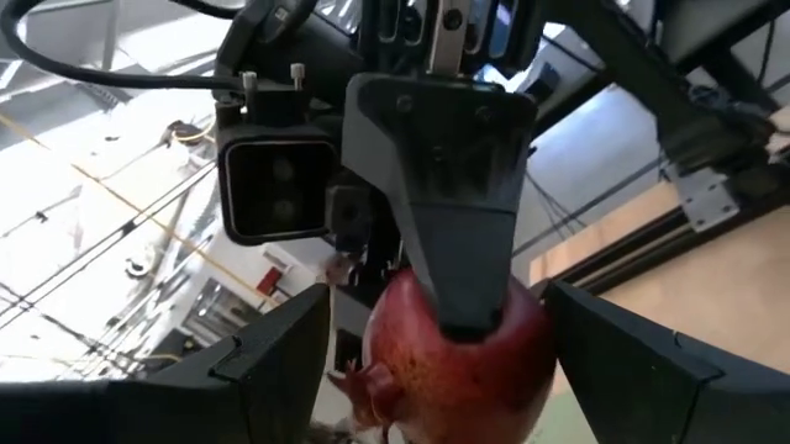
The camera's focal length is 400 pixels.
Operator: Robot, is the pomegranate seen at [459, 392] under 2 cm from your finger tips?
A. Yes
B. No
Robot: B
